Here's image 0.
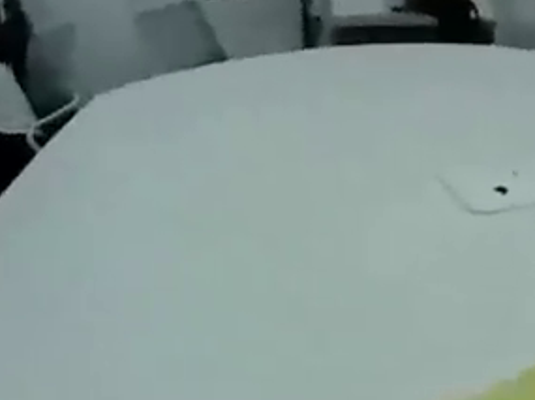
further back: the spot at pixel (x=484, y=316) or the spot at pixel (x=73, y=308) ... the spot at pixel (x=73, y=308)
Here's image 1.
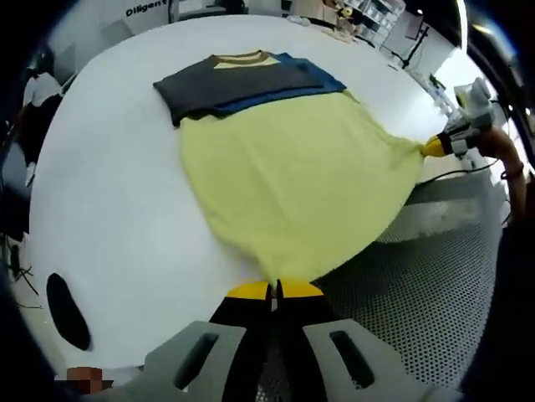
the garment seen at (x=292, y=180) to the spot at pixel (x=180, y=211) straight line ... 121 mm
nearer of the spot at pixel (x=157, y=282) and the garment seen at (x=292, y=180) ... the spot at pixel (x=157, y=282)
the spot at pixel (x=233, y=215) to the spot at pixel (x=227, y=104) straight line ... 159 mm
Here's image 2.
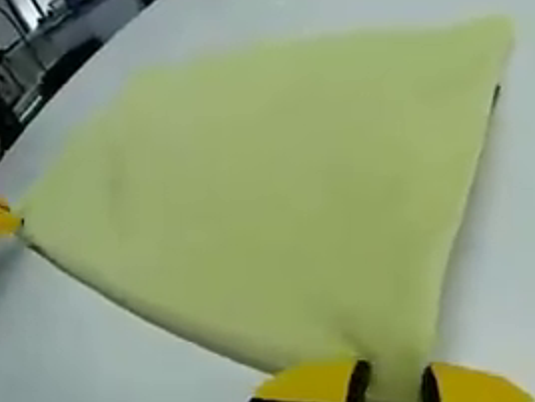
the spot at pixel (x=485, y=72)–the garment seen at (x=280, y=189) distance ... 120 mm
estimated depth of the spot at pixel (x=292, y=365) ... 142 mm
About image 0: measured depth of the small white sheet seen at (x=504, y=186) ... 250 mm
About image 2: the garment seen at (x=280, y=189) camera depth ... 196 mm
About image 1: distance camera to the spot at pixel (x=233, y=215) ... 165 mm
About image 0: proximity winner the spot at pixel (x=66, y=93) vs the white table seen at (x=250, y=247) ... the white table seen at (x=250, y=247)
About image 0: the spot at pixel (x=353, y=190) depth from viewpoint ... 271 mm
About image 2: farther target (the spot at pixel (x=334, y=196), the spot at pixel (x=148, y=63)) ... the spot at pixel (x=148, y=63)
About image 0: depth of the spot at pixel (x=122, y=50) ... 1490 mm
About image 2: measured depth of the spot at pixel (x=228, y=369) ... 160 mm
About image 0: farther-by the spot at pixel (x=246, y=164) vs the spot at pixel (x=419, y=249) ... 124 mm
